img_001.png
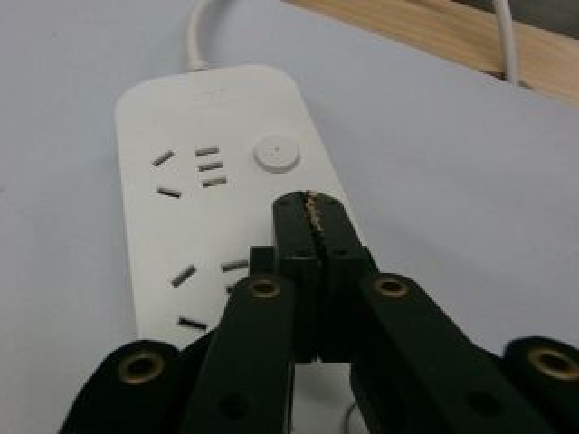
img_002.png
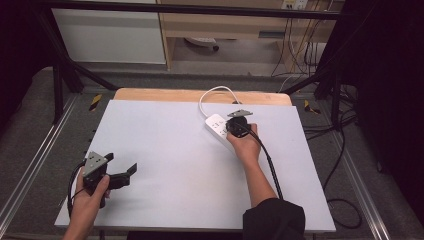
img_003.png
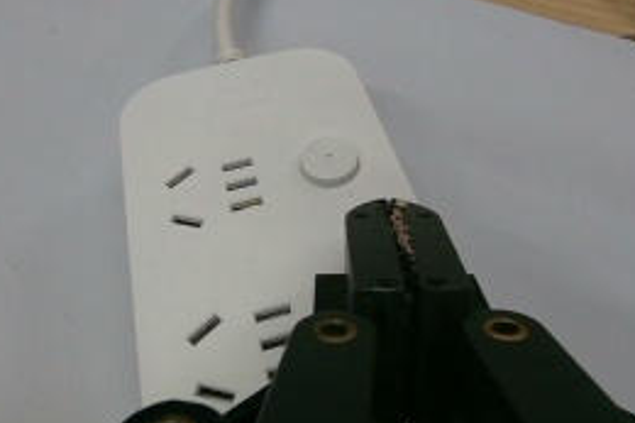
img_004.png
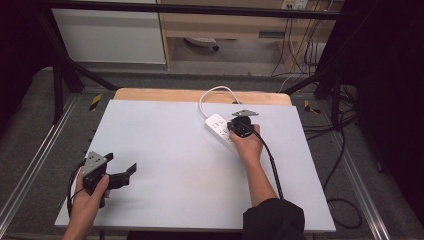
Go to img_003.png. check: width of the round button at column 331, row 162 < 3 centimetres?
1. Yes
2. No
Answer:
1. Yes
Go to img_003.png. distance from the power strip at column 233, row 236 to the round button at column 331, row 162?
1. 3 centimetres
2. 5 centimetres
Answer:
1. 3 centimetres
